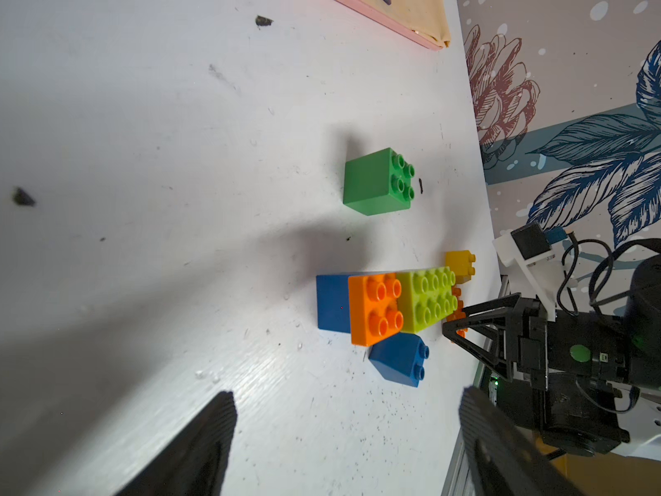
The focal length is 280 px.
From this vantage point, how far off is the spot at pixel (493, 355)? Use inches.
11.1

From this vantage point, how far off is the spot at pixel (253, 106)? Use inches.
5.9

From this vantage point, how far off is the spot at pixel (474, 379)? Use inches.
16.2

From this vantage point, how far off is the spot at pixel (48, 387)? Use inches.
3.6

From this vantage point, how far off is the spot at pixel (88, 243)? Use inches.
3.9

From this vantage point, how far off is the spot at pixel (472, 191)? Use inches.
18.8

